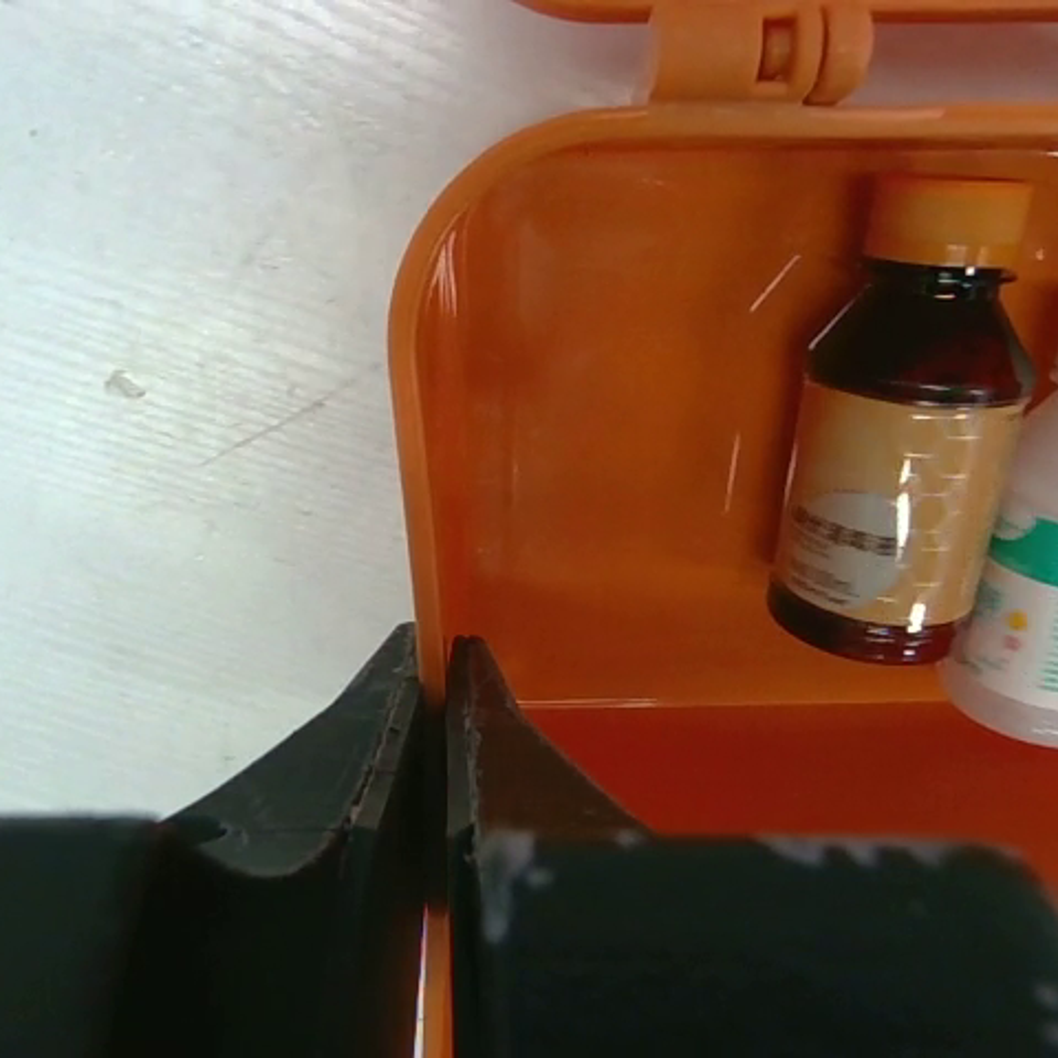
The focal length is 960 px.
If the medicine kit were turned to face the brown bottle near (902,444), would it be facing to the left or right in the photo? right
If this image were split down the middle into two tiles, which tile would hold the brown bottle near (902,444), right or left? right
